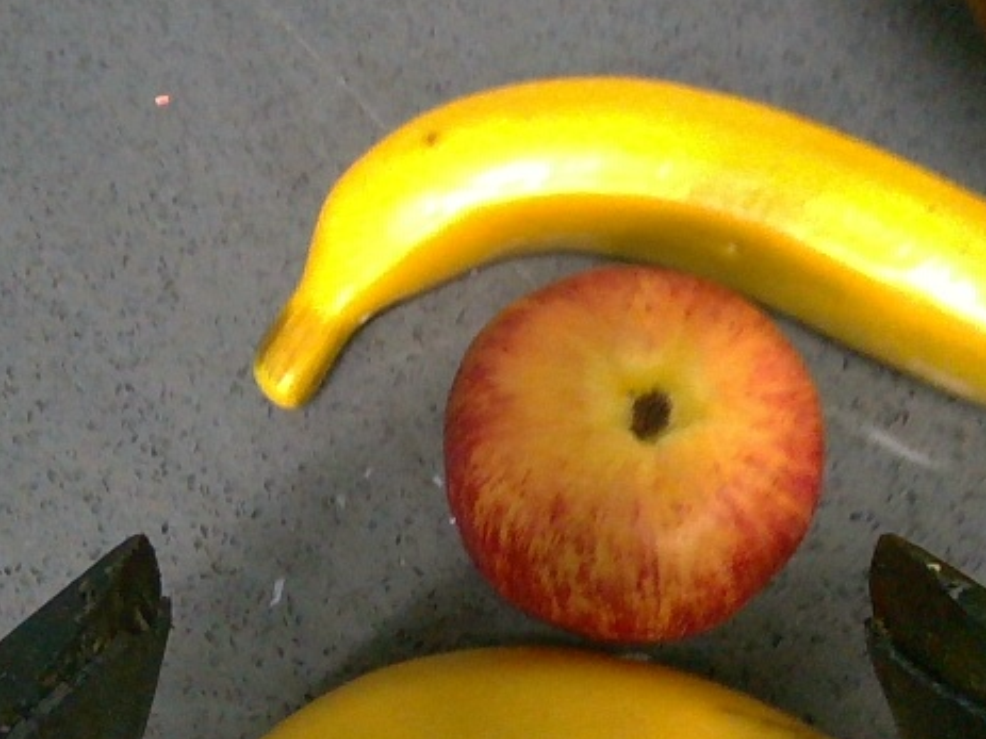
The breadth of the red apple is about 61mm.
The image puts the red apple at a depth of 137mm.
